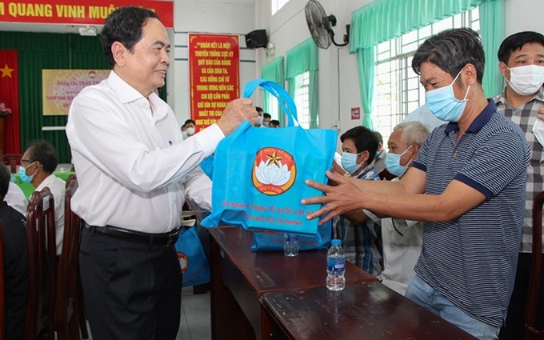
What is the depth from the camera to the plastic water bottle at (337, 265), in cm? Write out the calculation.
Opposite edges: (336, 239), (335, 291)
Actual size across the line of sight ≈ 16.4 cm
Size in pixels = sqrt((336 - 335)^2 + (291 - 239)^2) = 52 px
Focal length ≈ 460 px
Distance = focal length * actual size / size in pixels = 460 * 16.4 / 52 = 145.1 cm
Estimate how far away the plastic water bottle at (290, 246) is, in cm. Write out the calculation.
Opposite edges: (291, 233), (291, 257)
Actual size across the line of sight ≈ 9.2 cm
Size in pixels = 257 - 233 = 24 px
Distance = focal length * actual size / size in pixels = 460 * 9.2 / 24 = 176.3 cm
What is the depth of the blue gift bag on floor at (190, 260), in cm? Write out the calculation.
Opposite edges: (186, 228), (197, 286)
Actual size across the line of sight ≈ 29.0 cm
Size in pixels = sqrt((197 - 186)^2 + (286 - 228)^2) = 59 px
Distance = focal length * actual size / size in pixels = 460 * 29.0 / 59 = 226.1 cm
